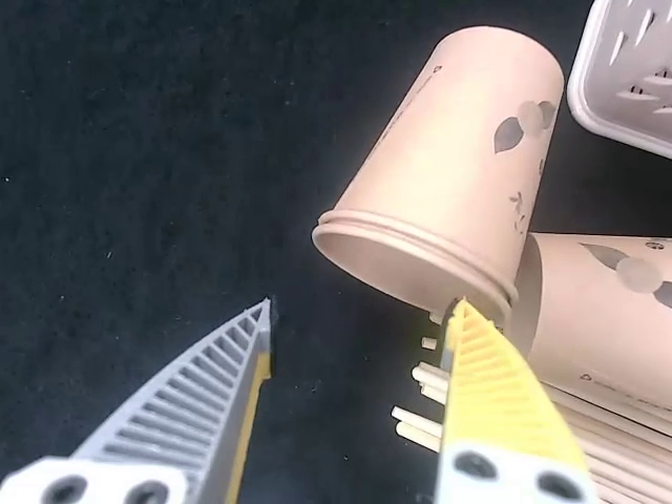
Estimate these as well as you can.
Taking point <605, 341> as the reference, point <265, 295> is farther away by 5.5cm.
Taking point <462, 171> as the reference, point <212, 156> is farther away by 6.2cm.
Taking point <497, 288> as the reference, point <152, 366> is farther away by 5.8cm.
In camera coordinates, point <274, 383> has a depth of 20.1cm.
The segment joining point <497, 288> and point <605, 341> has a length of 4.0cm.
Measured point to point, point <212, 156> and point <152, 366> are 9.3cm apart.
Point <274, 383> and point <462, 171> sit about 11.6cm from each other.
